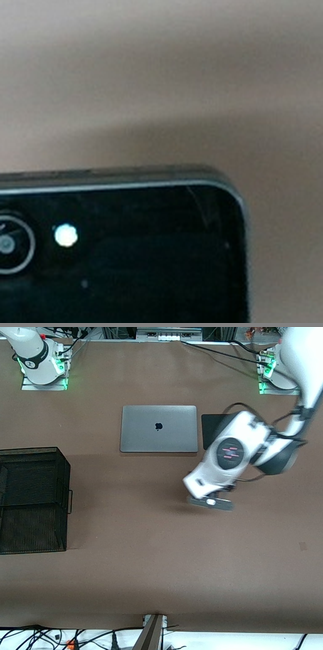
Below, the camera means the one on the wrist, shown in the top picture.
**Distance of the small squarish black phone seen at (71, 317) from the lens in centimetres?**
~14.3 cm

**Along the viewing direction, how far away is pixel (318, 58) in centimetres?**
~26.7 cm

**What's the distance to pixel (101, 291) from the camera position in centimetres?**
~14.3 cm

**Is the gap between the camera and pixel (303, 49) smaller than 20 cm? Answer yes or no.**
no

**what is distance of pixel (51, 271) to the camera
Give it in centimetres.**
~14.2 cm

**From this vantage point, how far off is pixel (14, 41) in centimetres?**
~25.7 cm

**Distance of pixel (310, 164) from the lens in centimetres?**
~28.6 cm

